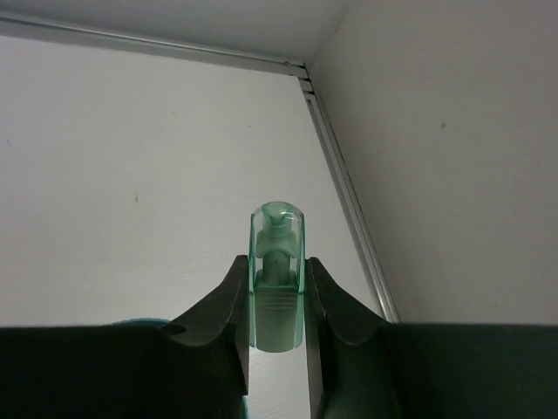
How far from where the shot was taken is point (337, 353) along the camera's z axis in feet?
0.20

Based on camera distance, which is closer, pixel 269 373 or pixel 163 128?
pixel 269 373

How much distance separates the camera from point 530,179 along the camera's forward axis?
1.144 ft

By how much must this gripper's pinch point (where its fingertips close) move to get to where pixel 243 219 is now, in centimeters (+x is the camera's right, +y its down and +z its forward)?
(-4.8, -1.4, 27.2)

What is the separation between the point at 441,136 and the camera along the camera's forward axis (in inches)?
17.02

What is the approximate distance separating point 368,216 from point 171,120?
1.070ft

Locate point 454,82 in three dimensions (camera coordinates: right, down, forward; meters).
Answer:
(0.205, -0.159, 0.411)

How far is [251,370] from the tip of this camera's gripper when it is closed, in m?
0.24

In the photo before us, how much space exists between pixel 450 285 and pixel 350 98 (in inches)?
13.12

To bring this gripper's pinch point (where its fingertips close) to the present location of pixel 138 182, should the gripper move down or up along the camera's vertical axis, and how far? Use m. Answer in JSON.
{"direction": "up", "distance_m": 0.056}

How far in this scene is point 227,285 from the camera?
0.11 m

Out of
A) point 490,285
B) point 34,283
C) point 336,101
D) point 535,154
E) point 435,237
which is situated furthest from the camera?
point 336,101

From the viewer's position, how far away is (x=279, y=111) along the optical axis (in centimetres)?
52.6

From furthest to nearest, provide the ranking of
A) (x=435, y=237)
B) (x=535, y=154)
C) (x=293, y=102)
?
(x=293, y=102)
(x=435, y=237)
(x=535, y=154)

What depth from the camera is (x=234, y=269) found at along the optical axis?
0.13 m

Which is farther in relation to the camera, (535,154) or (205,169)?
(205,169)

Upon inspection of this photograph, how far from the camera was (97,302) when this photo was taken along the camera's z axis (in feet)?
1.04

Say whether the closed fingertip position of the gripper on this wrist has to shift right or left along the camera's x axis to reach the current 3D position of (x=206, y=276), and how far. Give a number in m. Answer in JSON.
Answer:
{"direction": "left", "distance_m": 0.083}

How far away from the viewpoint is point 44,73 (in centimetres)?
39.0

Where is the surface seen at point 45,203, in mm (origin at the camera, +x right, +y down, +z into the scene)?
(-236, -10, 334)

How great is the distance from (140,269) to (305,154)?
0.923 ft

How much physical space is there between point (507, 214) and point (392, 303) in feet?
0.66

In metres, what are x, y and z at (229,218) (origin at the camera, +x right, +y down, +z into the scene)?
(-0.067, 0.006, 0.413)

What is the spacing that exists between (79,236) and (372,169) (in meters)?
0.41

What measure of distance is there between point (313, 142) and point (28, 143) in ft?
1.18

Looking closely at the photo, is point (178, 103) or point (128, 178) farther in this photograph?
point (178, 103)

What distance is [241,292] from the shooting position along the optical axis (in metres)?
0.10
